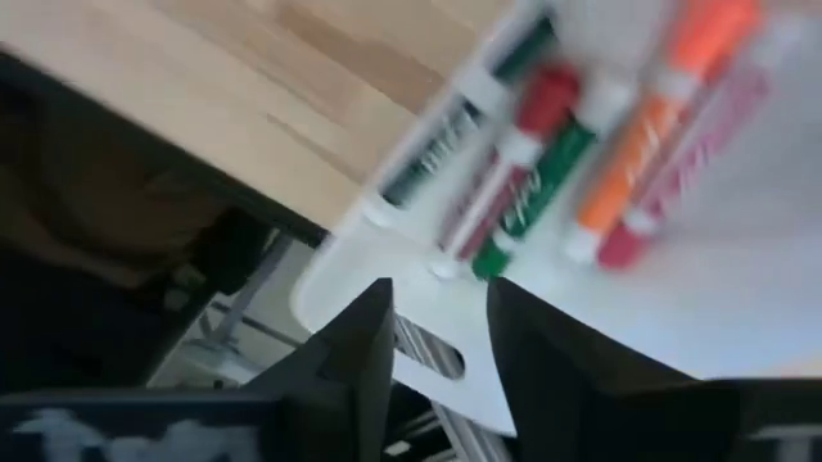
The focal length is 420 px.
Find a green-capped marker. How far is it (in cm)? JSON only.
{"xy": [606, 102], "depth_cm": 16.5}
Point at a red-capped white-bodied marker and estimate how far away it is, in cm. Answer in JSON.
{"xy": [552, 91], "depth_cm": 16.7}
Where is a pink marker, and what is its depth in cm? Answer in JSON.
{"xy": [740, 91], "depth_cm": 15.6}
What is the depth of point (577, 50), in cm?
16.0
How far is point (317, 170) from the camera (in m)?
0.229
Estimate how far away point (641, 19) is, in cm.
14.9
